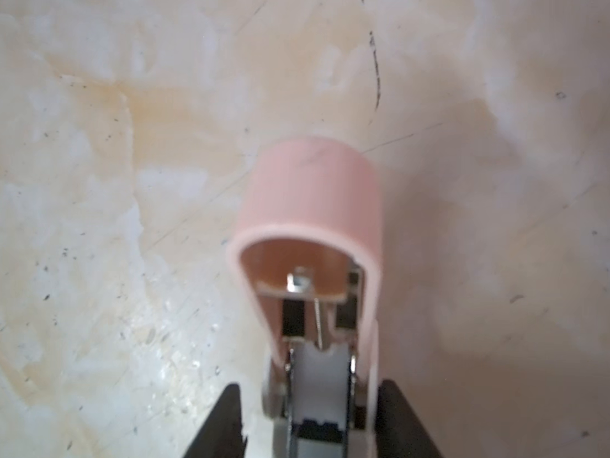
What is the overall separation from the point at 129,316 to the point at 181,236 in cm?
3.0

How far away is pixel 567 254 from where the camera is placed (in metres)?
0.105

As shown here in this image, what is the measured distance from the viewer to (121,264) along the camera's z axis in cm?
12.6

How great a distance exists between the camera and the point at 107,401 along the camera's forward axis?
125 millimetres

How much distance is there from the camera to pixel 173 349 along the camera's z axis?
122 millimetres

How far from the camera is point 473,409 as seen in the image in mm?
108

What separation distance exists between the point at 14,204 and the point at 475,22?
0.167 meters

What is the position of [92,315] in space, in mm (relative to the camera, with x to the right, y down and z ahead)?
(-71, 27, 127)

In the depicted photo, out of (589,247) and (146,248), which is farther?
(146,248)

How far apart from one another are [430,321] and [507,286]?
2.4 centimetres

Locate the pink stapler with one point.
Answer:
(313,194)

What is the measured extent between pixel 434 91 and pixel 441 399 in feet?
0.278

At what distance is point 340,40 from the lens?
11.6 cm

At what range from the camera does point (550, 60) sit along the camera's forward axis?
10.7 centimetres

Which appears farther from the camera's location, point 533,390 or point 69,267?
point 69,267

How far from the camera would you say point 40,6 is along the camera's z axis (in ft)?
0.438

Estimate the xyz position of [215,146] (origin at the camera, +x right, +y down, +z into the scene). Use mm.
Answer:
(-30, -26, 122)
